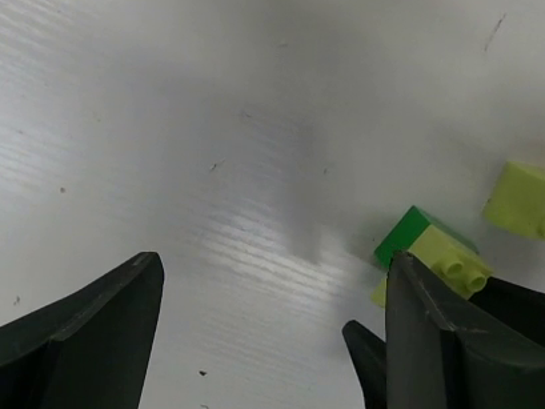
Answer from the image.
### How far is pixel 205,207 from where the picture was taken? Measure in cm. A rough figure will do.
About 24 cm.

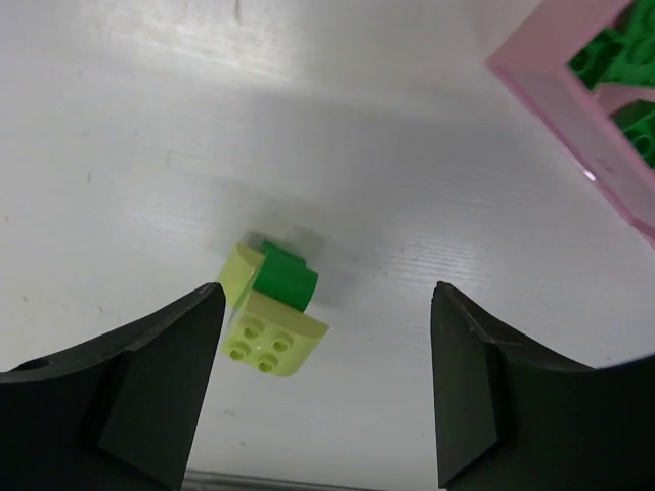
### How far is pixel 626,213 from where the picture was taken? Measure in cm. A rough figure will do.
About 25 cm.

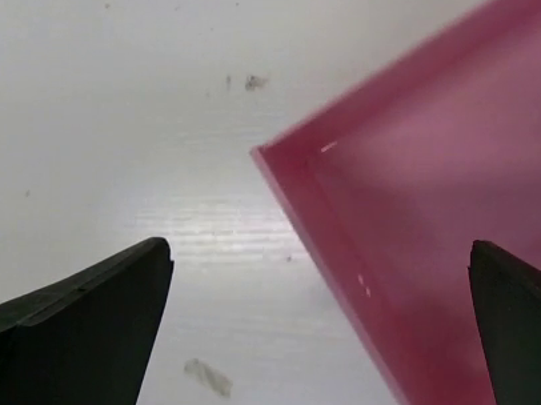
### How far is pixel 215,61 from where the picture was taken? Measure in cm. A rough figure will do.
About 30 cm.

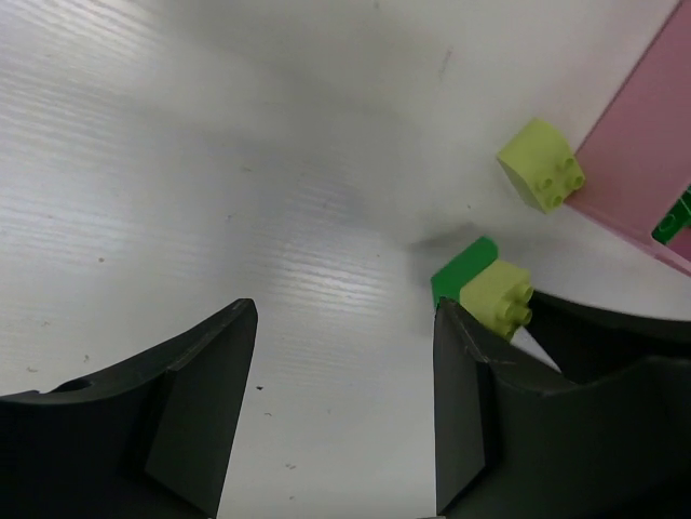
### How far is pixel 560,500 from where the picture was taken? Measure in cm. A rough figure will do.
About 5 cm.

